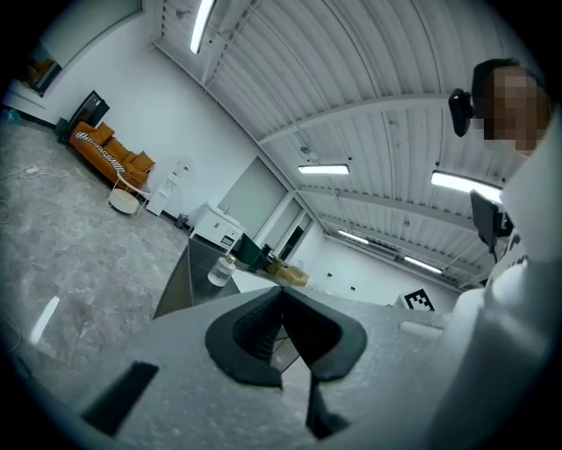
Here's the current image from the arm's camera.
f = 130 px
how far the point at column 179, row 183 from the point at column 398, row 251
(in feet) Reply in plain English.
Roughly 21.2ft in a straight line.
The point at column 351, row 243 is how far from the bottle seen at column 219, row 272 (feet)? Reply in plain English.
Somewhere around 18.8ft.
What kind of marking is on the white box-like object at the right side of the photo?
It has a blocky black-and-white pattern, like a printed square code.
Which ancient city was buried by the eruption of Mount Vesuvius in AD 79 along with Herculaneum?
Pompeii
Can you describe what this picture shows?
A tilted wide-angle view past a dark gripper shows a large white room with a ribbed ceiling, a grey floor, an orange-brown sofa and a dark table with a small clear bottle on it.
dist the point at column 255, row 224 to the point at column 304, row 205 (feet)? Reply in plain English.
Just about 6.7ft.
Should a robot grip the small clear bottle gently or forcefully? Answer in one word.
Gently
